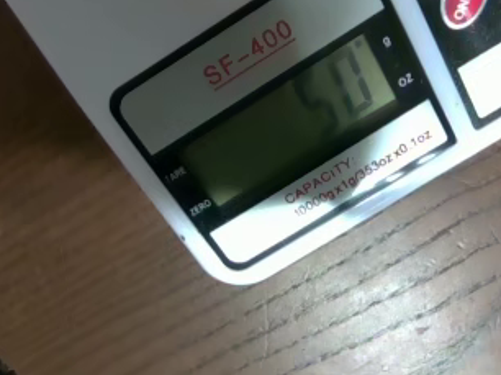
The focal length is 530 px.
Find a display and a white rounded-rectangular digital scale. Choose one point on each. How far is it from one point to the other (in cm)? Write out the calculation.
Display: pixel (288, 128), depth ≈ 13.1 cm
White rounded-rectangular digital scale: pixel (298, 51), depth ≈ 12.4 cm
Difference in the image plane ≈ 1.7 cm
Depth difference = 13.1 − 12.4 = 0.7 cm
Distance = √(difference in the image plane² + depth difference²) = √(1.7² + 0.7²) = 1.8 cm
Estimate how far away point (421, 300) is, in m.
0.166
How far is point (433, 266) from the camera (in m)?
0.163
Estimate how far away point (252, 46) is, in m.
0.123
